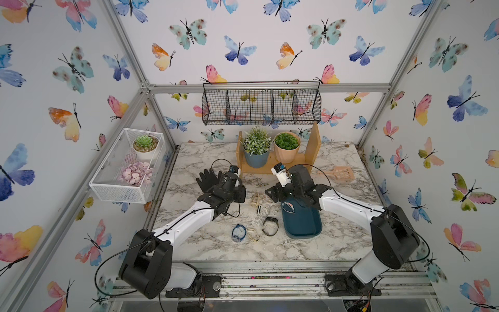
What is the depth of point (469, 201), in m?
0.611
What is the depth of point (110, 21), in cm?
72.4
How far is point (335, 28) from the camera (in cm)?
78.8
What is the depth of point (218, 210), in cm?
61.5
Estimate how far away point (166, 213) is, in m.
0.948
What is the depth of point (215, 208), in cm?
59.9
